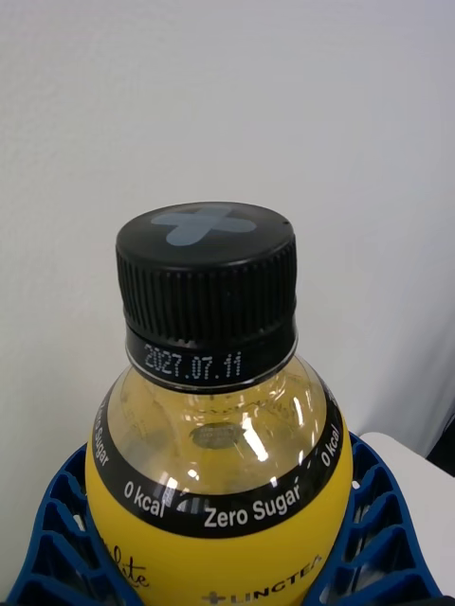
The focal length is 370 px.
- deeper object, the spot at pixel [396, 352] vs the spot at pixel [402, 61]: spot at pixel [396, 352]
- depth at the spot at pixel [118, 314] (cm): 19
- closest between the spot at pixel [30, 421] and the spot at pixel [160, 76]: spot at pixel [160, 76]
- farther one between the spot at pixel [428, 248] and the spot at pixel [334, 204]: spot at pixel [428, 248]
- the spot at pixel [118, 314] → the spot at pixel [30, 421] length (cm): 7
